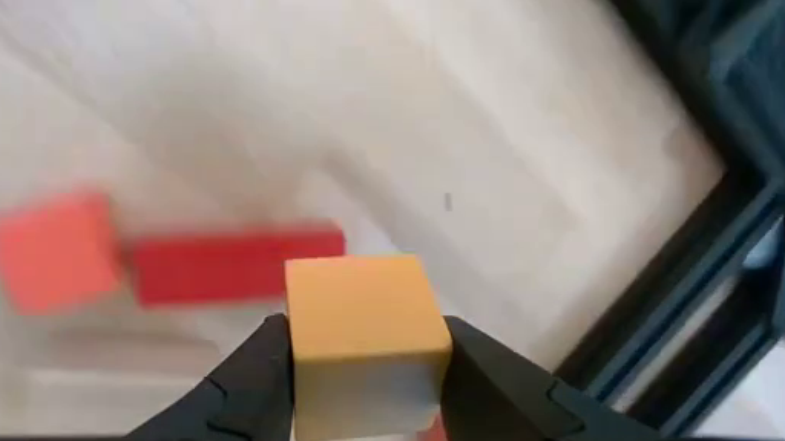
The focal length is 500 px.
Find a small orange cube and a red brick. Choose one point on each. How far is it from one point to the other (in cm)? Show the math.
Small orange cube: pixel (362, 337), depth ≈ 9.2 cm
Red brick: pixel (235, 267), depth ≈ 17.7 cm
Difference in the image plane ≈ 3.9 cm
Depth difference = 17.7 - 9.2 = 8.5 cm
Distance = √(difference in the image plane² + depth difference²) = √(3.9² + 8.5²) = 9.4 cm
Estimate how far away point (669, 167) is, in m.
0.227
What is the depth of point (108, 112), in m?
0.169
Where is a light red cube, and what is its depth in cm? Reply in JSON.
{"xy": [54, 248], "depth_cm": 14.9}
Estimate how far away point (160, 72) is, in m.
0.170
